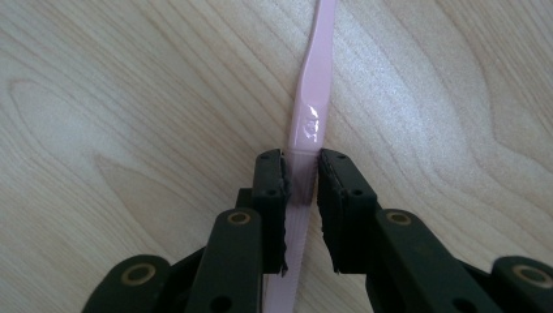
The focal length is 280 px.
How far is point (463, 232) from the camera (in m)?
0.12
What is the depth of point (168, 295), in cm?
5.5
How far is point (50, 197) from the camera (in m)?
0.12
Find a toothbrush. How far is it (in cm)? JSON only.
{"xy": [316, 76], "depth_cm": 10.6}
